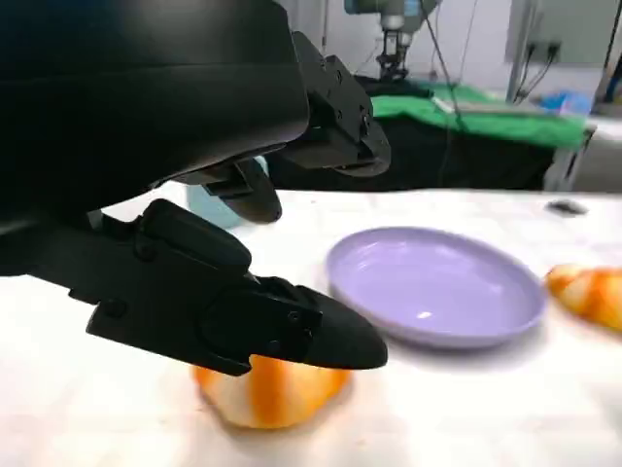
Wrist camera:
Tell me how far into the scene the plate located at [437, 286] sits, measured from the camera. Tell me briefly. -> It's 14.9 inches away.
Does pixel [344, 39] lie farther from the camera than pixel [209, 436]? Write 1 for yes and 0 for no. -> 1
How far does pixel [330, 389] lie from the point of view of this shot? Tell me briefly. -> Roughly 9.2 inches from the viewpoint.
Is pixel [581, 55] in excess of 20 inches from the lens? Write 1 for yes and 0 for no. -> 1
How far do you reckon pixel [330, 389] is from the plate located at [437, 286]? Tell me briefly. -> Around 7.4 inches, point to point.
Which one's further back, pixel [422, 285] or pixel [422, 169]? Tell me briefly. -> Pixel [422, 169] is further.
